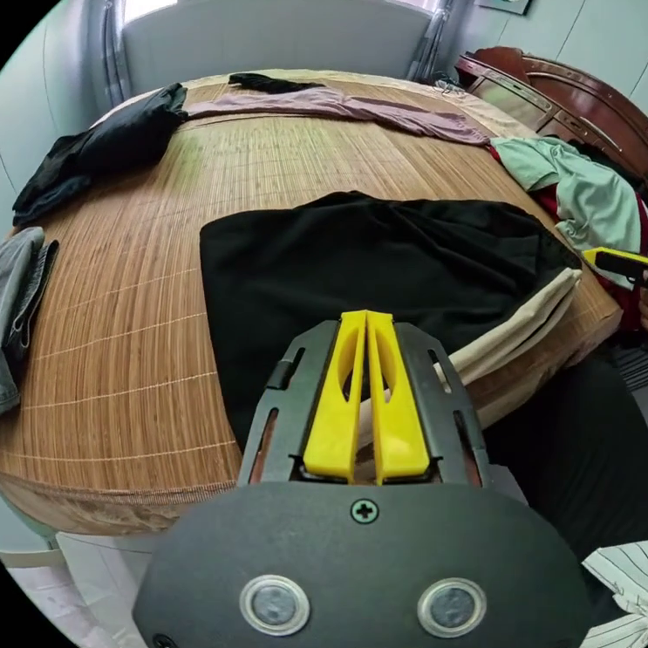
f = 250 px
1. What's the camera's distance to pixel (271, 149) (centimetres)?
40.8
2. More than 2.7 centimeters between the camera and pixel (332, 447)? Reply YES or NO.
YES
3. What's the depth of pixel (439, 228) in this frame (centimetres)?
30.4
4. distance pixel (439, 228) and pixel (203, 437)
In centimetres, please.
37.1
